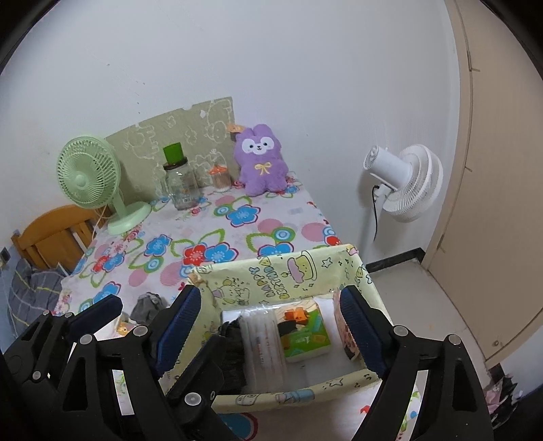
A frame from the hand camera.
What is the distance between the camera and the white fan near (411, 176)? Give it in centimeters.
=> 54.4 centimeters from the camera.
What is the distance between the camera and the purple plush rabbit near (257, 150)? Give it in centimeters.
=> 54.6 centimeters from the camera.
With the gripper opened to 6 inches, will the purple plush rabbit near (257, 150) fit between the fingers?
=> yep
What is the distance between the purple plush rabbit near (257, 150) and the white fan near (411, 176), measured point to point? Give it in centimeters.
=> Estimated: 49.4 centimeters.
